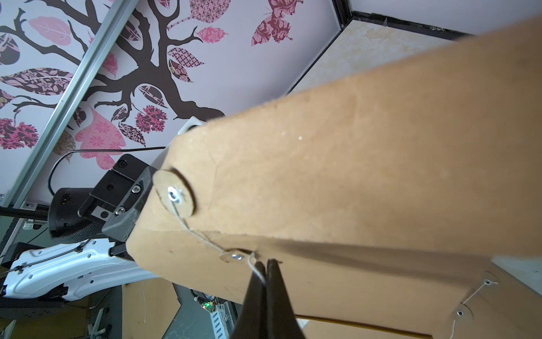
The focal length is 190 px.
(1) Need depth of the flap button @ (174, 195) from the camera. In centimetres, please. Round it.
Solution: 9cm.
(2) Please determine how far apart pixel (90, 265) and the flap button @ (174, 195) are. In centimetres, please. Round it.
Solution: 31cm.
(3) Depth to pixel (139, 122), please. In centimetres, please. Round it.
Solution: 55cm.
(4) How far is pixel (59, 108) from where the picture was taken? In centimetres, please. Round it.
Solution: 43cm.
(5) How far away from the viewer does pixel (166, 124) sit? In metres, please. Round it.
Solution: 0.59m.
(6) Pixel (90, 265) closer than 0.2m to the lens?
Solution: No.
